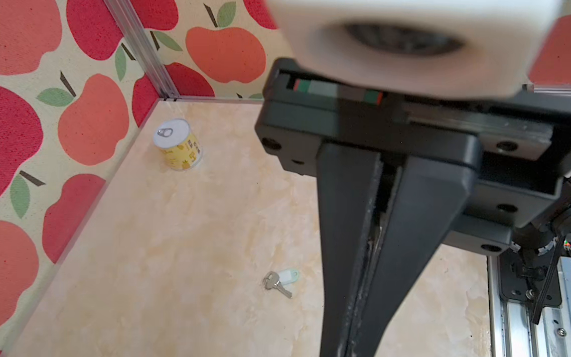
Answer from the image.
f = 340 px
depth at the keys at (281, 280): 0.51 meters.
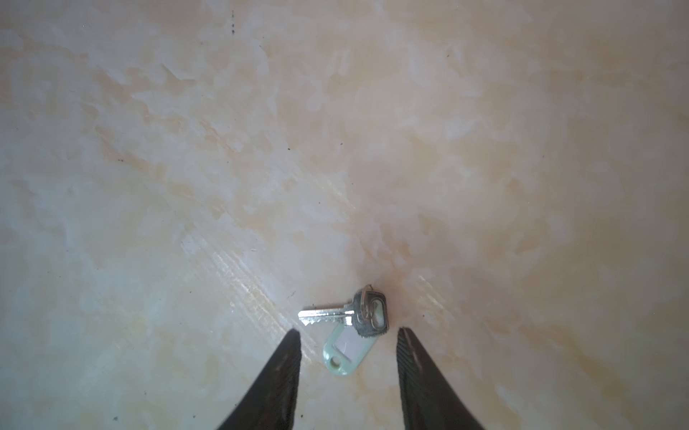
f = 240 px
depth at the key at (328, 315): 0.15 meters.
